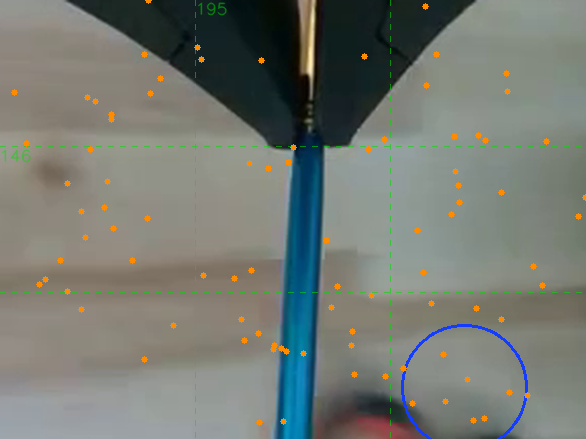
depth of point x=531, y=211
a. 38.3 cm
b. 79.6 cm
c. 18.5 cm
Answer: c
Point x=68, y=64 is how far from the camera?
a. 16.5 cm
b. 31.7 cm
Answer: a
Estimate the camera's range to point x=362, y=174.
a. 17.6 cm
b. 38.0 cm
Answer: a
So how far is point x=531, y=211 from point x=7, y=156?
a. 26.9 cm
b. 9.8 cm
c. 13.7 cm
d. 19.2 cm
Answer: c
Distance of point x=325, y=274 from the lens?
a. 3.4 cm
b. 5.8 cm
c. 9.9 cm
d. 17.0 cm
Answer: d
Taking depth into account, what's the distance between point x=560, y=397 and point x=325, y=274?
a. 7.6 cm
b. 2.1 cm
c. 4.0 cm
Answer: a
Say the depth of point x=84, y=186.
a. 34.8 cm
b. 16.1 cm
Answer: b
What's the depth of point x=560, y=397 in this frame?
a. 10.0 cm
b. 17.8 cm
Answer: b
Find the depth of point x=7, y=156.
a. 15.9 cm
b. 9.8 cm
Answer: a
